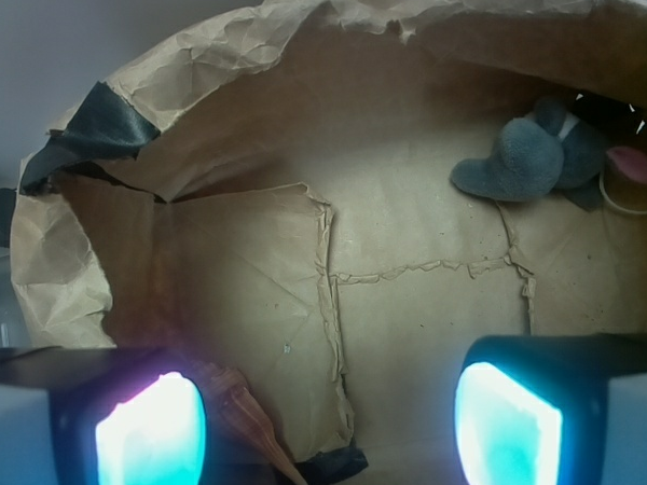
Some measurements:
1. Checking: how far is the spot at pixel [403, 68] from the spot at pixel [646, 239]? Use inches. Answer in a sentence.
distance from the spot at pixel [403, 68] to the spot at pixel [646, 239] is roughly 6 inches
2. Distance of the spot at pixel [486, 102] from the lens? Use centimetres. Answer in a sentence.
The spot at pixel [486, 102] sits 18 centimetres from the camera.
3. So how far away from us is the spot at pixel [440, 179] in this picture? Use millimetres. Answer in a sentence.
From the lens, the spot at pixel [440, 179] is about 197 millimetres away.
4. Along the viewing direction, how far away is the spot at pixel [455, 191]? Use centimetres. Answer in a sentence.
Looking through the camera, the spot at pixel [455, 191] is about 20 centimetres away.
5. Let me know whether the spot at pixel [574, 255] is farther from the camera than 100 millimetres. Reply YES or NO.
YES
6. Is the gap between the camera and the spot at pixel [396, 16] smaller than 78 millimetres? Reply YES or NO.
NO
